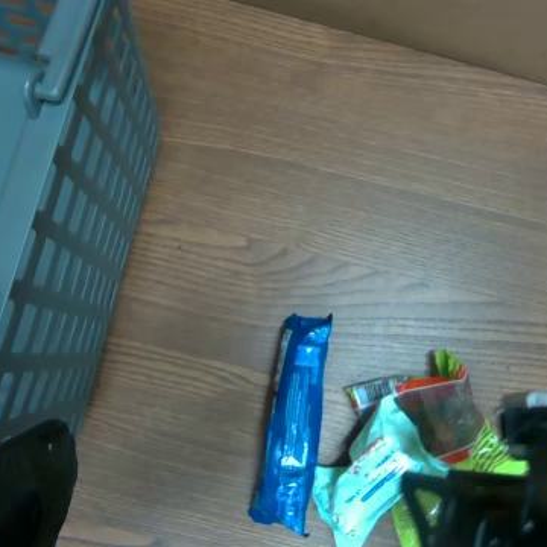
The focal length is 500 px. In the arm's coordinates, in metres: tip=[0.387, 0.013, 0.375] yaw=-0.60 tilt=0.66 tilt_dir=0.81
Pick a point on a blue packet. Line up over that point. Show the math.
Blue packet: at (281, 500)
Spot straight below the gripper: (278, 388)
Error right in the image: about 0.006 m
Error up in the image: about -0.093 m
Image right, in the arm's axes = (cos(yaw), sin(yaw)) = (cos(-0.60), sin(-0.60)) = (0.825, -0.565)
Image up, in the arm's axes = (-sin(yaw), cos(yaw)) = (0.565, 0.825)
Move = error right * image right + error up * image up = 0.006 * (0.825, -0.565) + (-0.093) * (0.565, 0.825) = (-0.048, -0.080) m
Target = tip + move = (0.387, 0.013) + (-0.048, -0.080) = (0.339, -0.067) m
Distance to move = sqrt((-0.048)^2 + (-0.080)^2) = 0.093 m
Lined up before the move (within 0.02 m)? 0.093 >= 0.02, so no
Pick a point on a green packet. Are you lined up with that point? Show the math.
Green packet: at (359, 488)
Spot straight below the gripper: (278, 388)
Error right in the image: about 0.067 m
Error up in the image: about -0.079 m
Image right, in the arm's axes = (cos(yaw), sin(yaw)) = (cos(-0.60), sin(-0.60)) = (0.825, -0.565)
Image up, in the arm's axes = (-sin(yaw), cos(yaw)) = (0.565, 0.825)
Move = error right * image right + error up * image up = 0.067 * (0.825, -0.565) + (-0.079) * (0.565, 0.825) = (0.011, -0.103) m
Target = tip + move = (0.387, 0.013) + (0.011, -0.103) = (0.398, -0.090) m
Distance to move = sqrt(0.011^2 + (-0.103)^2) = 0.104 m
Lined up (within 0.02 m)? 0.104 >= 0.02, so no
